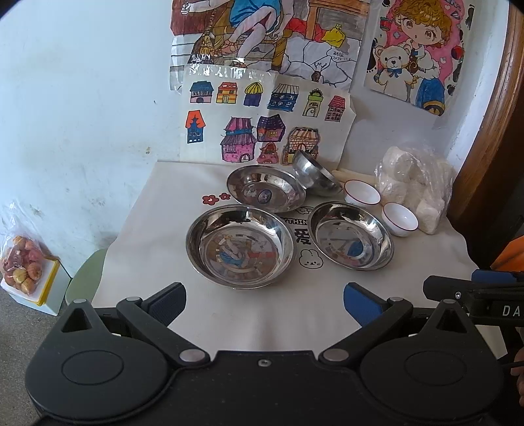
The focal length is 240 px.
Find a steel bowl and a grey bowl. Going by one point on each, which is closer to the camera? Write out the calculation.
Steel bowl: pixel (241, 246), depth ≈ 40.2 cm
Grey bowl: pixel (268, 188), depth ≈ 52.9 cm
Compare the depths: 40.2 < 52.9
Answer: steel bowl
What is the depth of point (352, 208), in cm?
47.1
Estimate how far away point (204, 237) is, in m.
0.39
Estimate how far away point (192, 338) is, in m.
0.28
